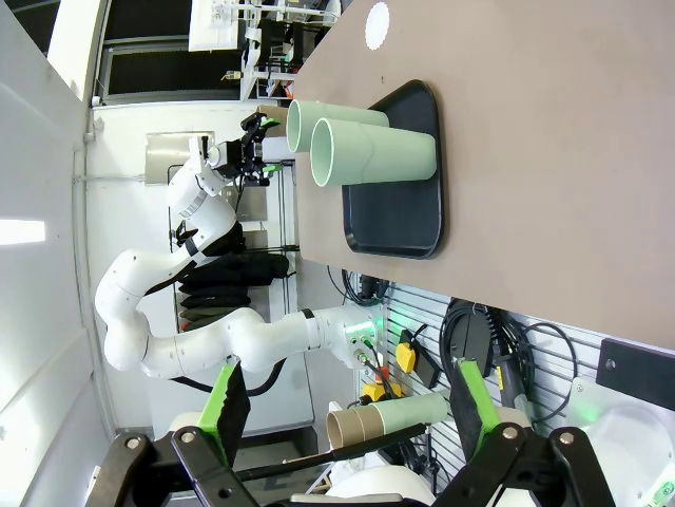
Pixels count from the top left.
Is the cup less broad than 0.14m?
A. No B. Yes
=> B. Yes
Using the wrist camera's axes, express the position of the cup near (352,153) relative to the tray near (392,219) as left/right, up/down and forward/back distances.
A. left 0.073m, down 0.056m, back 0.193m B. right 0.073m, up 0.056m, back 0.193m C. right 0.073m, down 0.056m, back 0.193m D. left 0.073m, up 0.056m, back 0.193m
=> D. left 0.073m, up 0.056m, back 0.193m
